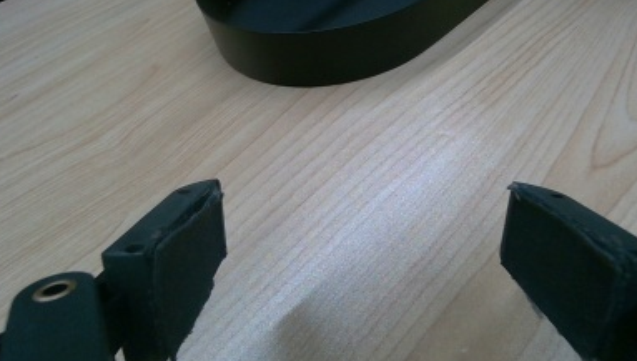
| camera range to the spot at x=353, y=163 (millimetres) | 154 |
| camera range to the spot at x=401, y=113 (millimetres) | 165 |
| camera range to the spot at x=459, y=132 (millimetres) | 152 |
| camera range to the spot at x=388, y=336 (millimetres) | 112 |
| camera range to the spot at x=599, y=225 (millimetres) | 67 |
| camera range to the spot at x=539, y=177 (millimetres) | 133 |
